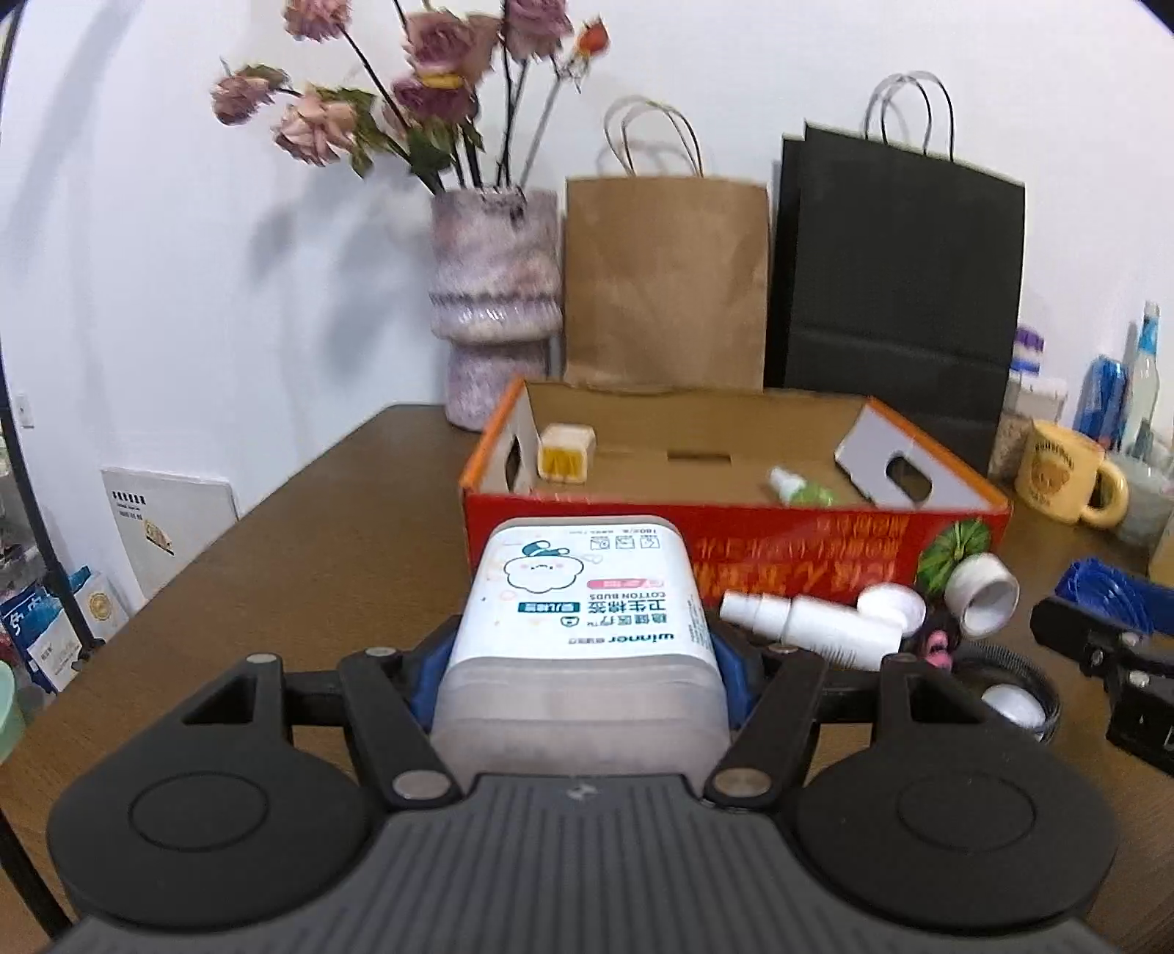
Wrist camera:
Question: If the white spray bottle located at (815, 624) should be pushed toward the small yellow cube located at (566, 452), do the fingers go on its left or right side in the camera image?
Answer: right

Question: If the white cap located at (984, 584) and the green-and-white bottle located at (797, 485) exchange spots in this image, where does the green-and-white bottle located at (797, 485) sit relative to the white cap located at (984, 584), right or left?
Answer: right

